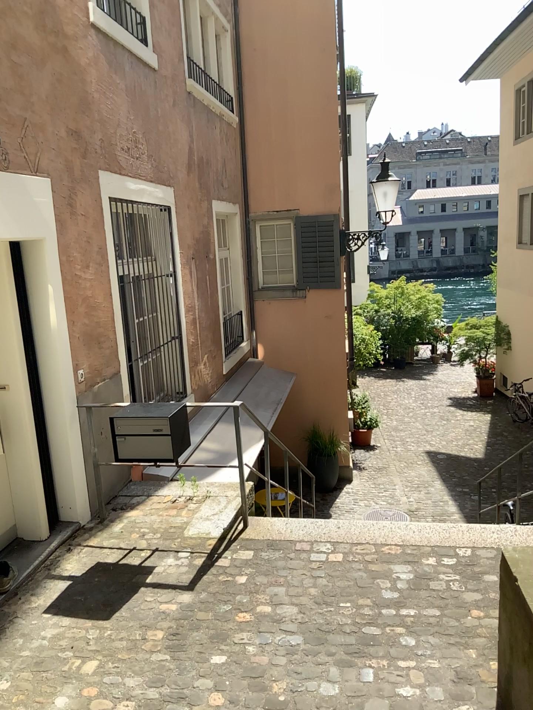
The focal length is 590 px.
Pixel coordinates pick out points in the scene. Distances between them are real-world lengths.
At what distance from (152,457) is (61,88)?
8.60ft

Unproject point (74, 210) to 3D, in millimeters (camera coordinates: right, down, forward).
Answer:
(-1391, -1027, 4266)

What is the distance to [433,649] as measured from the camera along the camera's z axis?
2.79 metres

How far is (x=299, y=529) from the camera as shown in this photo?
4.04m

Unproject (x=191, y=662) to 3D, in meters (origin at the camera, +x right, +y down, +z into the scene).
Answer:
(-0.36, 1.46, 2.79)

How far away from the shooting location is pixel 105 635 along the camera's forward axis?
3027mm

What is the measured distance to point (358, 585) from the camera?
3.33 m

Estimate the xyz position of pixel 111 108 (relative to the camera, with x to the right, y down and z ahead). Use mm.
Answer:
(-1263, -1977, 4766)

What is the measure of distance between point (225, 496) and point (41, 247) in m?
2.26

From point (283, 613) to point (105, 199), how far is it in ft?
11.0

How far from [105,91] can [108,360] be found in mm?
2142

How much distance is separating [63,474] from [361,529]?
212cm

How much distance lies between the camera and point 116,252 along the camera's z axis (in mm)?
4914

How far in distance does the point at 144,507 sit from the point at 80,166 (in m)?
2.58

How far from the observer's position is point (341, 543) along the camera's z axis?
380 cm

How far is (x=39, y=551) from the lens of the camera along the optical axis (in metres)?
3.78

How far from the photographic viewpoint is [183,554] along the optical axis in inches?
148

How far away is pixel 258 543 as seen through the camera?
3.85 metres
